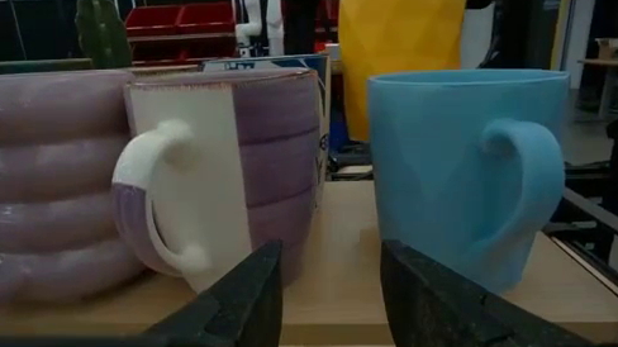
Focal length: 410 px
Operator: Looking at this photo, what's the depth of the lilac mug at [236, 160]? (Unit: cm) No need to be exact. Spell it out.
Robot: Sixteen centimetres.
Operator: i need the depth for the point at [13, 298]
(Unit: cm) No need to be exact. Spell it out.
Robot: Seventeen centimetres.
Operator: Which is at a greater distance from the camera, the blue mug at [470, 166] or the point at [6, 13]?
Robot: The point at [6, 13].
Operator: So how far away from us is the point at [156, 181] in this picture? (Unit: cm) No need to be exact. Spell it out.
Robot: Fifteen centimetres.
